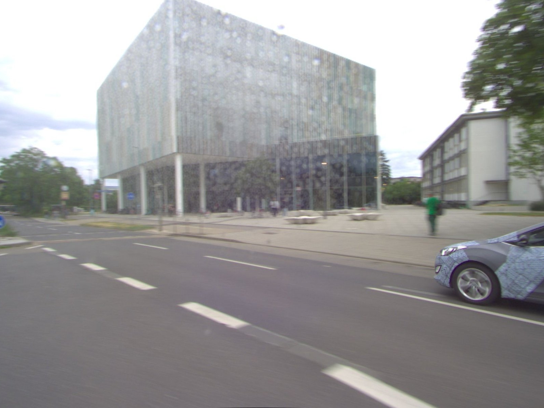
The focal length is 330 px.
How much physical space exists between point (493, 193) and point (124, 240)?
140ft

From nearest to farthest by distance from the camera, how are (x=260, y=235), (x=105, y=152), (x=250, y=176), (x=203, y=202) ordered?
(x=260, y=235) < (x=250, y=176) < (x=203, y=202) < (x=105, y=152)

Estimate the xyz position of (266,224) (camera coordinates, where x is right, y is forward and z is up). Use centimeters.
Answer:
(-46, 2413, -143)

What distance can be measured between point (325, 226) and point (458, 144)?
1415 inches

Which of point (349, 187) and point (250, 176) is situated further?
point (349, 187)

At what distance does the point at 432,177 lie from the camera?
69691 millimetres

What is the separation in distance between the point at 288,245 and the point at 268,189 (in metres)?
18.9

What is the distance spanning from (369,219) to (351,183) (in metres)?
25.9

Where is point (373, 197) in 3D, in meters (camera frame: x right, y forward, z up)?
(14.16, 47.50, 0.83)

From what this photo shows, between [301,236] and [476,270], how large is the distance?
10698mm

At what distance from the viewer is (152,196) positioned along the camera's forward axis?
63.0 m

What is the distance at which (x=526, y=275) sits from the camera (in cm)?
477

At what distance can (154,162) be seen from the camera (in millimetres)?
51867

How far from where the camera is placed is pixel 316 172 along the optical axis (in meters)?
49.8

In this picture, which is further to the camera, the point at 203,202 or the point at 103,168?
the point at 103,168

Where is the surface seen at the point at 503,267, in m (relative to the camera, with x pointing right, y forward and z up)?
(3.31, 4.92, -0.88)

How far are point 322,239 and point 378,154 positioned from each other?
36391mm

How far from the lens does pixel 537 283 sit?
467 centimetres

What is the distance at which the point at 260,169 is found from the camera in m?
31.4

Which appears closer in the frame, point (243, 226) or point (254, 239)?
point (254, 239)

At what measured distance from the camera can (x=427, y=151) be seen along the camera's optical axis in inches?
2762

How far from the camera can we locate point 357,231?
17.0m

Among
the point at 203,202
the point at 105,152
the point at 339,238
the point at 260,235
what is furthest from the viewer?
the point at 105,152
